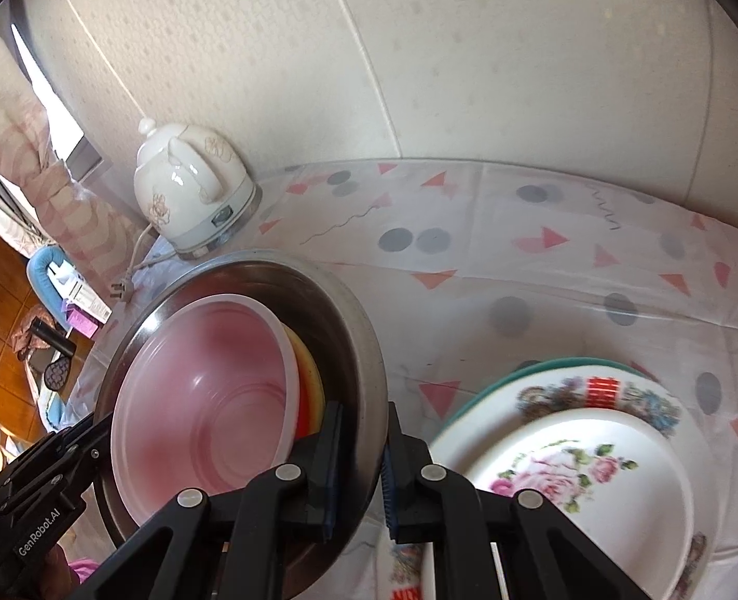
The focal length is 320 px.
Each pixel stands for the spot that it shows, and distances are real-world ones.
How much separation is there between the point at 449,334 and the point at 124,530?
9.22 inches

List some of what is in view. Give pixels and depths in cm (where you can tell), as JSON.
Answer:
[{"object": "white ceramic kettle", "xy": [190, 186]}, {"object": "steel bowl", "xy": [353, 337], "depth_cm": 12.0}, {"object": "pink plastic bowl", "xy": [210, 404], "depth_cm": 16.1}]

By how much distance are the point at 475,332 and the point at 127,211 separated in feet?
2.476

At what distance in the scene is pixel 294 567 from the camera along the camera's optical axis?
76mm

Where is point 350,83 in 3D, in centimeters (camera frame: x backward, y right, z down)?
(-30.3, -1.9, -24.7)

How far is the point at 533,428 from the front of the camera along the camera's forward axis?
13.3 centimetres

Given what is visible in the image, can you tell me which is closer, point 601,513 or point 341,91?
point 601,513

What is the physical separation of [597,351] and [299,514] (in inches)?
7.99

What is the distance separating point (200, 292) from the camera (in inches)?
6.47

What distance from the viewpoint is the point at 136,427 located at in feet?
0.424

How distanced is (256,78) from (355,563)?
485mm

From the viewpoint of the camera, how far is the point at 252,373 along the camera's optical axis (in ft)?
0.530

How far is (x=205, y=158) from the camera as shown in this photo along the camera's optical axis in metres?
0.316

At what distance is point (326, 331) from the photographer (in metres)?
0.137

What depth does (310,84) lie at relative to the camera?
0.313 m

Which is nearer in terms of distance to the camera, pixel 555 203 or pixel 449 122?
pixel 555 203

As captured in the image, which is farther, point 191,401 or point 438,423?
point 438,423

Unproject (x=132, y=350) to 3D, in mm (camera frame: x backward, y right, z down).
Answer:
(-158, -147, 29)
